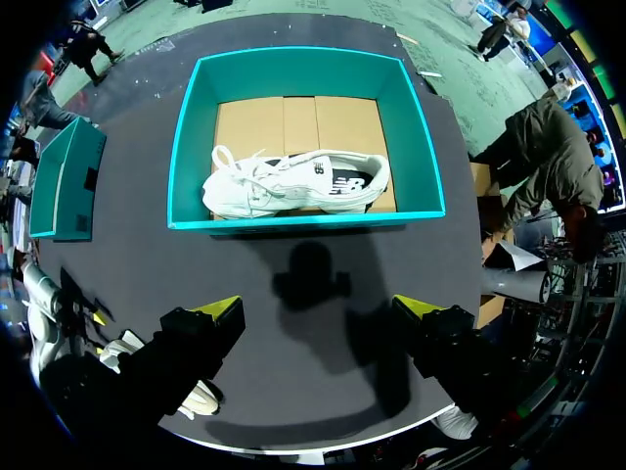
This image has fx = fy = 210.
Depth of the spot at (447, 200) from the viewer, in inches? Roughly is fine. around 16 in
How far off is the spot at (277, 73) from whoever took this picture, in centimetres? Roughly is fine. around 31 cm
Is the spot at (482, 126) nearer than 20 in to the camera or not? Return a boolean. false
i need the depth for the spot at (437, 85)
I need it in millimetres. around 1381 mm
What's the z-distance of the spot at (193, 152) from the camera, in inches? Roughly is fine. around 10 in
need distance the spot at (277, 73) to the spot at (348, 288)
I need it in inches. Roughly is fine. around 17 in
